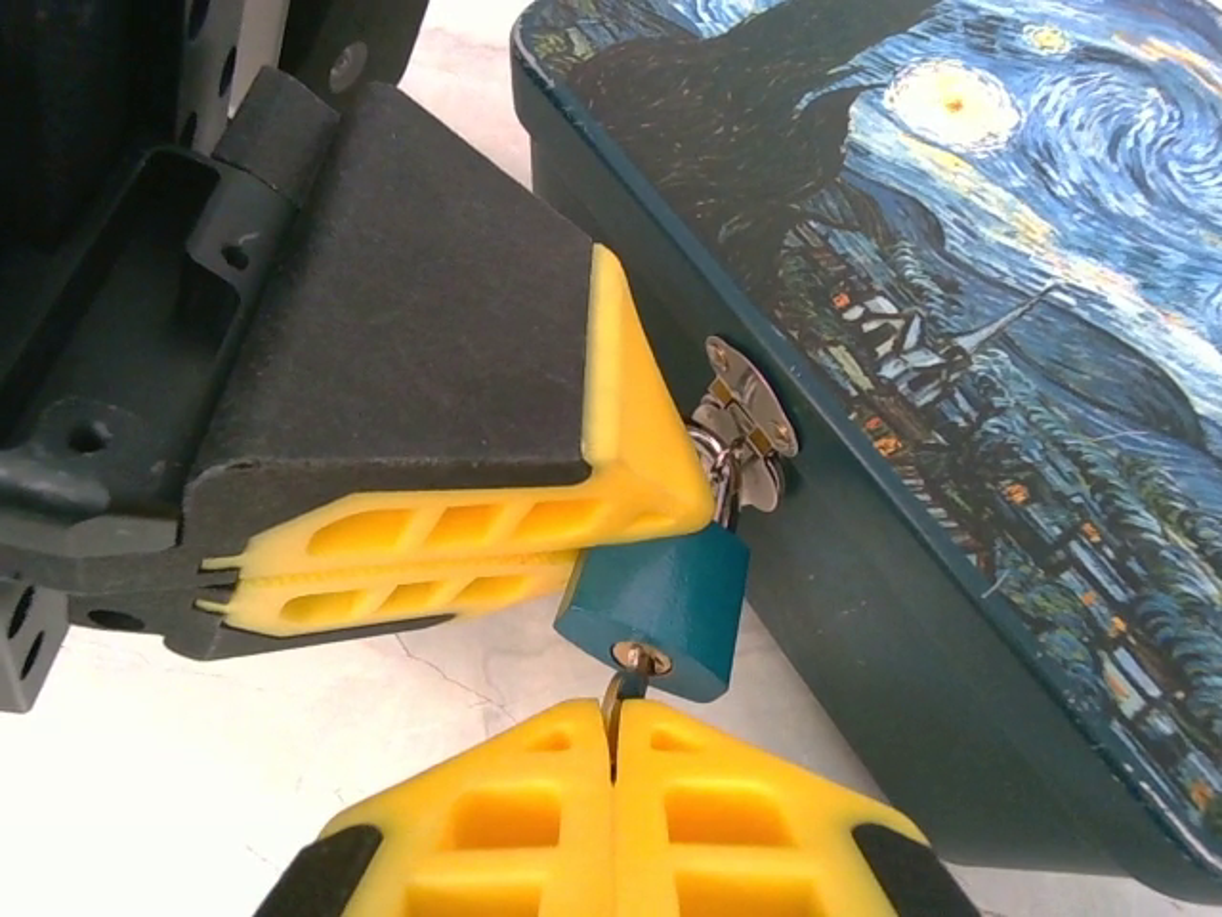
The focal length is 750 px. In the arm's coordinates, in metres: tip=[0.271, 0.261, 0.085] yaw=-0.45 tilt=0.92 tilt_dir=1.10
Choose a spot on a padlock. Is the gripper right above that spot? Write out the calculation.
Padlock: at (659, 597)
Spot straight below the gripper: (614, 744)
Error right in the image ≈ 0.007 m
Error up in the image ≈ 0.018 m
Image right, in the arm's axes = (cos(yaw), sin(yaw)) = (cos(-0.45), sin(-0.45)) = (0.900, -0.435)
Image up, in the arm's axes = (-sin(yaw), cos(yaw)) = (0.435, 0.900)
Move = error right × image right + error up × image up = 0.007 × (0.900, -0.435) + 0.018 × (0.435, 0.900) = (0.014, 0.013) m
Target = tip + move = (0.271, 0.261) + (0.014, 0.013) = (0.285, 0.274) m
Distance to move = √(0.014² + 0.013²) = 0.019 m
Lined up (within 0.02 m)? 0.019 < 0.02, so yes
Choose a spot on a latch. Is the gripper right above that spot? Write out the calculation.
Latch: at (743, 411)
Spot straight below the gripper: (614, 744)
Error right in the image ≈ 0.022 m
Error up in the image ≈ 0.051 m
Image right, in the arm's axes = (cos(yaw), sin(yaw)) = (cos(-0.45), sin(-0.45)) = (0.900, -0.435)
Image up, in the arm's axes = (-sin(yaw), cos(yaw)) = (0.435, 0.900)
Move = error right × image right + error up × image up = 0.022 × (0.900, -0.435) + 0.051 × (0.435, 0.900) = (0.042, 0.036) m
Target = tip + move = (0.271, 0.261) + (0.042, 0.036) = (0.313, 0.297) m
Distance to move = √(0.042² + 0.036²) = 0.055 m
Lined up (within 0.02 m)? 0.055 ≥ 0.02, so no
